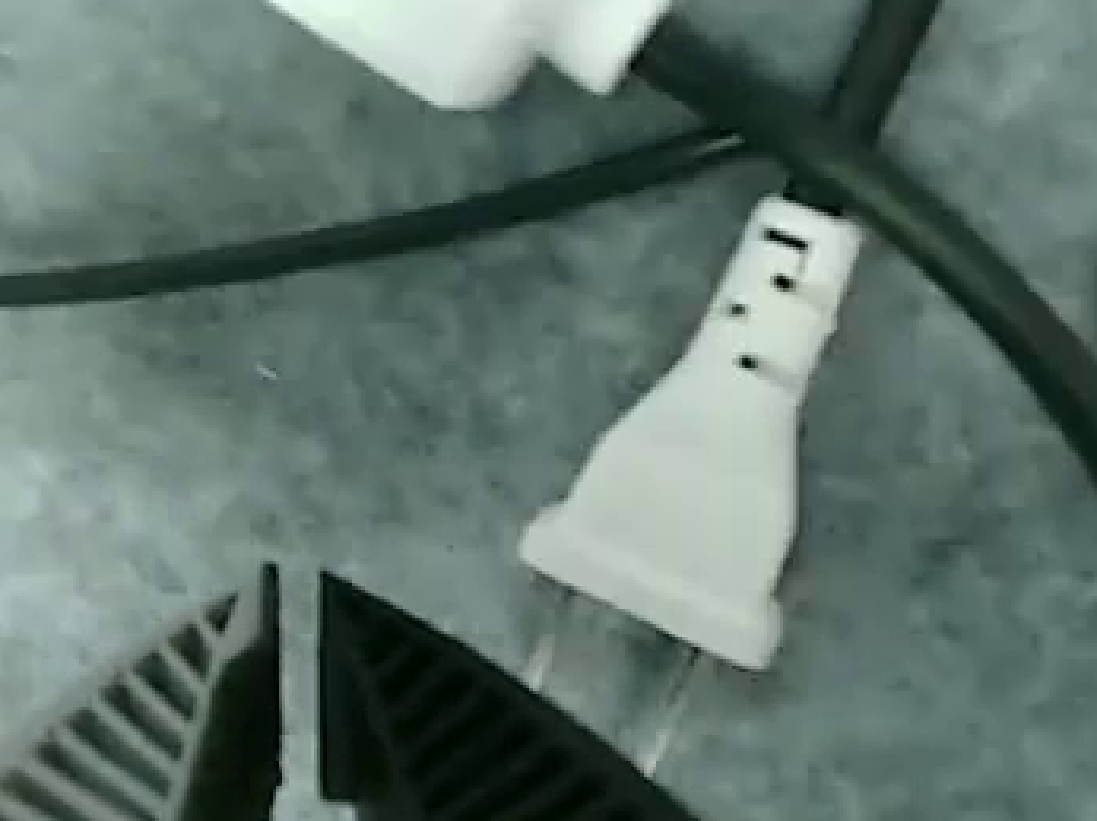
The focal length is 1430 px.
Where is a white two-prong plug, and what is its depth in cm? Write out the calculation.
Pixel: (676, 530)
Opposite edges: (637, 620), (828, 216)
Apparent size = √((828 - 637)² + (620 - 216)²) = 447 px
True size ≈ 4.1 cm
Distance = focal length · true size / apparent size = 1430 · 4.1 / 447 = 13.1 cm
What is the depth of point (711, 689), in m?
0.139
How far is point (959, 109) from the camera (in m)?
0.128
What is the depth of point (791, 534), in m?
0.133
